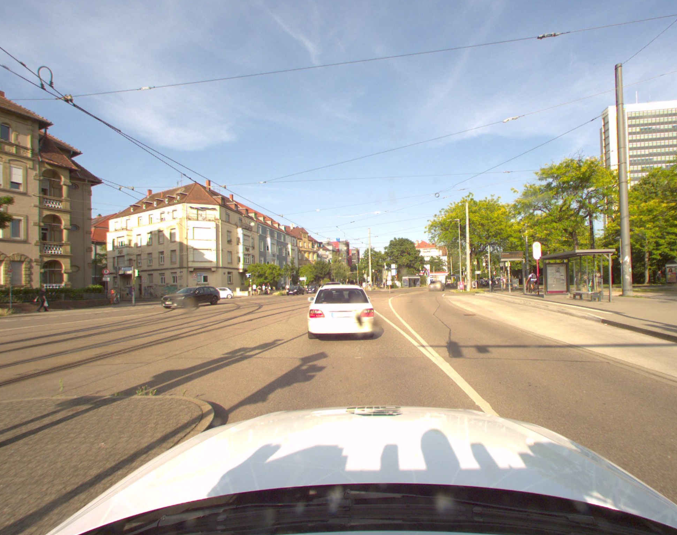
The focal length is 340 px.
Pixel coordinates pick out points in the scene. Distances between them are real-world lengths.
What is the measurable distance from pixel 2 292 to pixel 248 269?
113 feet

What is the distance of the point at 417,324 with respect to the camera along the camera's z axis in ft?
38.7

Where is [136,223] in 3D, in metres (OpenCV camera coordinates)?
(-33.91, -7.25, 60.80)

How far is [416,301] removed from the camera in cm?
2456

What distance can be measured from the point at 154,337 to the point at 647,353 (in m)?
12.3

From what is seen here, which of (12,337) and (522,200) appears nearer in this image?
(12,337)

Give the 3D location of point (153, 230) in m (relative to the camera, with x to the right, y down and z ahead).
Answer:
(-29.34, -5.71, 57.37)

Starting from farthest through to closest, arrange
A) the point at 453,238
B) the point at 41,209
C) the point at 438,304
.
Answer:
the point at 453,238 > the point at 41,209 > the point at 438,304

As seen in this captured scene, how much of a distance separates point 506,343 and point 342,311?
402cm

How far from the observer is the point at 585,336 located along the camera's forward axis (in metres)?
7.91

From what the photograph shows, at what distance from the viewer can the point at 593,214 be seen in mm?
23097

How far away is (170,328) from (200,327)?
103cm

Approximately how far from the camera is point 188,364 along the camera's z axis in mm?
6633

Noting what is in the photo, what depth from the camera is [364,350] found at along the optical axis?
25.1ft

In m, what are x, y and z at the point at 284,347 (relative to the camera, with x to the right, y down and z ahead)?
(-1.24, 1.87, 8.04)

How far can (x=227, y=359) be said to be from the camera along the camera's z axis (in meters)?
7.00

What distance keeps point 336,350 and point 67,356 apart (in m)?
6.00

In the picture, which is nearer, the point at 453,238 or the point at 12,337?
the point at 12,337

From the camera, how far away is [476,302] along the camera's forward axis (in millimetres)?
20908

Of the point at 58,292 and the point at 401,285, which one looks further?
the point at 401,285

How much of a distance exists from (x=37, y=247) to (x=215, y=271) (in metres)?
24.8

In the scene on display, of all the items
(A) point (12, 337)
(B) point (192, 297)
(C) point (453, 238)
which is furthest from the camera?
(C) point (453, 238)

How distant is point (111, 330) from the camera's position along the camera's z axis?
12927mm
